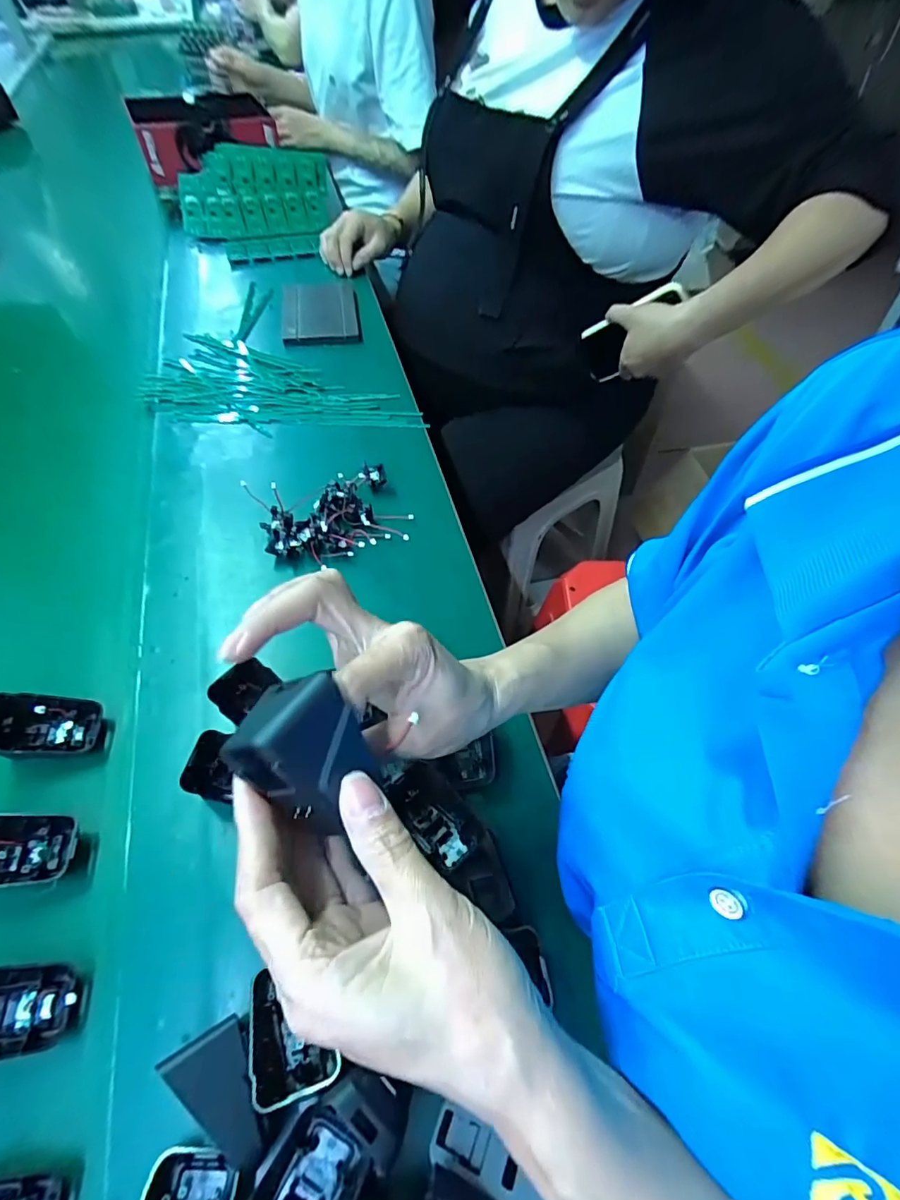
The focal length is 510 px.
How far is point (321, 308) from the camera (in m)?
0.71
